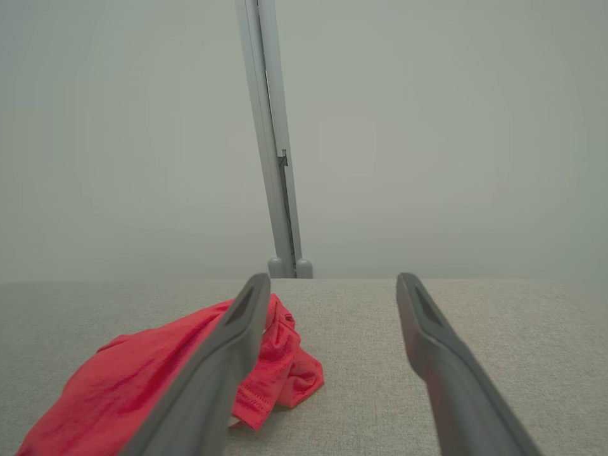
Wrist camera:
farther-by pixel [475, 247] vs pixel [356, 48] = 0.097 m
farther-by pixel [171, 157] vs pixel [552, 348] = 0.467 m
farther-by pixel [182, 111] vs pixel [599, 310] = 0.366 m
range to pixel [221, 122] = 0.698 m
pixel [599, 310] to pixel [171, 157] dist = 0.813 m
